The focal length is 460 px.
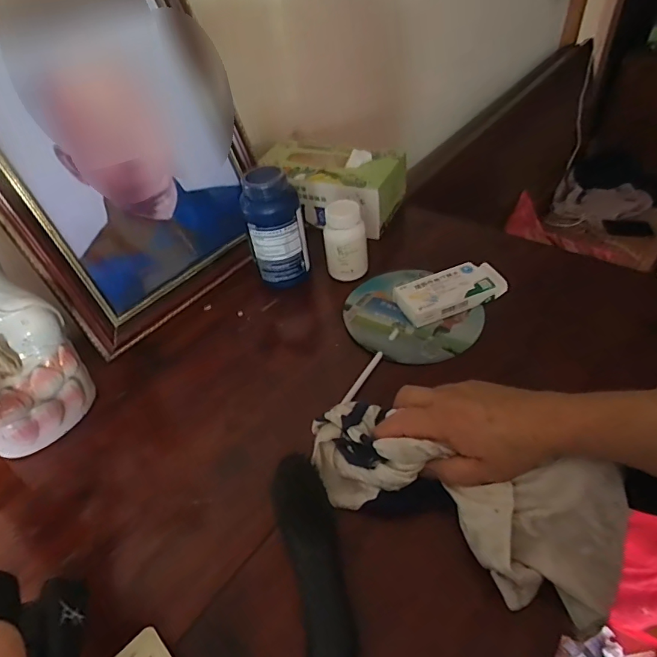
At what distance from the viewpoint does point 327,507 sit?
399 millimetres

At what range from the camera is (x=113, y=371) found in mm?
568

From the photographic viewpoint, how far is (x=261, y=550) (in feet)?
1.232

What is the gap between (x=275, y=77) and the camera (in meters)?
0.860

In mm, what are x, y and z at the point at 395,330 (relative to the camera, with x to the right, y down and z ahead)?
(79, 2, 546)

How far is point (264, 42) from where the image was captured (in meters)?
0.812

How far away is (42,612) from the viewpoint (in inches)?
11.64

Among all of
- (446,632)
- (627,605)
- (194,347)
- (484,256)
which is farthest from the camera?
(627,605)

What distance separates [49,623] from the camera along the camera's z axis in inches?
11.53

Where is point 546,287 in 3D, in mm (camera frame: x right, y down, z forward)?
(311, -58, 661)

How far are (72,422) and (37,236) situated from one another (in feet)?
0.660

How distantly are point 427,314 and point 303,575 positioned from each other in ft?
1.016

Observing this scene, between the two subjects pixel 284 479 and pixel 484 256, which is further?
pixel 484 256

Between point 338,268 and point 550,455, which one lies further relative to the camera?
point 338,268

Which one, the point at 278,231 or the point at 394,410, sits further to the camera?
the point at 278,231

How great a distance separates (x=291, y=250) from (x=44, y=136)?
293 mm

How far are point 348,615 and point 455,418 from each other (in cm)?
17.0

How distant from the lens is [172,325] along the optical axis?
1.987 ft

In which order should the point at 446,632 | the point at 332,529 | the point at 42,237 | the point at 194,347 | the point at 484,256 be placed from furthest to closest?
1. the point at 484,256
2. the point at 194,347
3. the point at 42,237
4. the point at 332,529
5. the point at 446,632

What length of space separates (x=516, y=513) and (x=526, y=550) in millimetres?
26

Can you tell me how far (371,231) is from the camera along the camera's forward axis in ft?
2.278

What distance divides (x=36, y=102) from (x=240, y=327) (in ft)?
1.056

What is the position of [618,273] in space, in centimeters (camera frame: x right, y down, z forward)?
(36.2, -6.9, 57.9)
